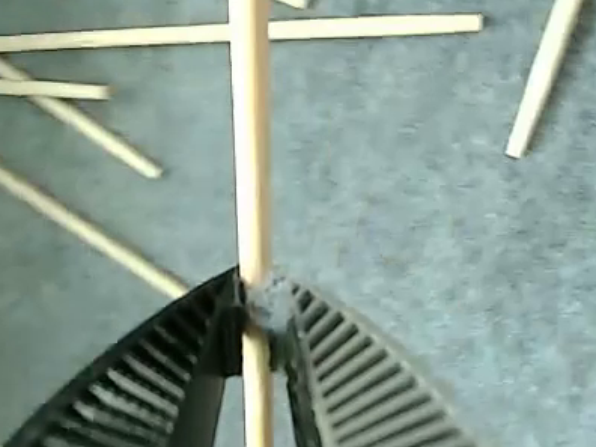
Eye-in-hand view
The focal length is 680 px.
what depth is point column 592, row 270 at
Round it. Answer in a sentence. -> Measured from the camera, point column 592, row 270 is 0.19 metres away.
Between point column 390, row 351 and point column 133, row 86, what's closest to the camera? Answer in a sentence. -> Between point column 390, row 351 and point column 133, row 86, the one that comes first in depth is point column 390, row 351.
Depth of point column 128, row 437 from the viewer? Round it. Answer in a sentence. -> Point column 128, row 437 sits 0.09 metres from the camera.
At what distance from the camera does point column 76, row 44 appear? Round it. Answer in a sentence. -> The range from the camera to point column 76, row 44 is 0.23 metres.
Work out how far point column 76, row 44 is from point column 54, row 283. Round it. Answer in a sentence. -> The distance from point column 76, row 44 to point column 54, row 283 is 0.10 metres.
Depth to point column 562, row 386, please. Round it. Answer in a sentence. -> Point column 562, row 386 lies at roughly 0.21 metres from the camera.
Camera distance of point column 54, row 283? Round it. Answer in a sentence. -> The distance from the camera to point column 54, row 283 comes out to 0.28 metres.
